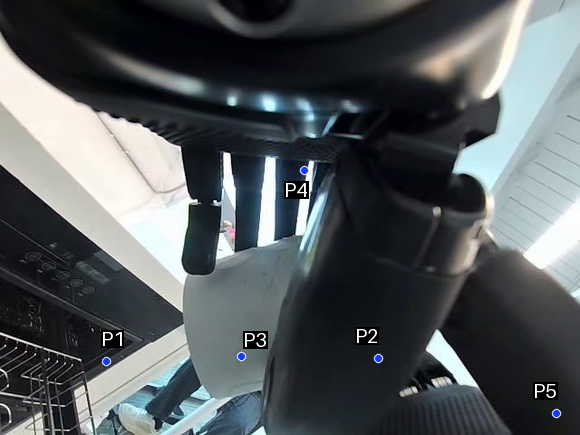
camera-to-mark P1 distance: 66.7 centimeters
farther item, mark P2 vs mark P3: Mark P3
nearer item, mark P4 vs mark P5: Mark P5
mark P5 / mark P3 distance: 9.8 centimeters
